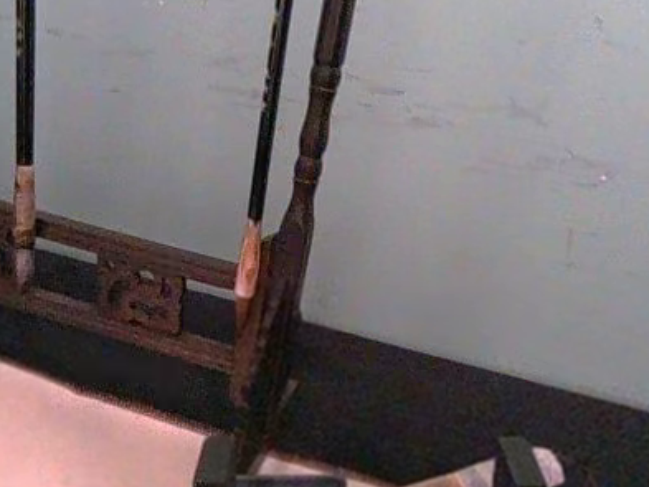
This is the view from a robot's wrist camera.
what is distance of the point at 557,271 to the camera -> 44.1 cm.
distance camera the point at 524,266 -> 44.6 cm.
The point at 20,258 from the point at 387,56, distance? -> 25.2 cm.
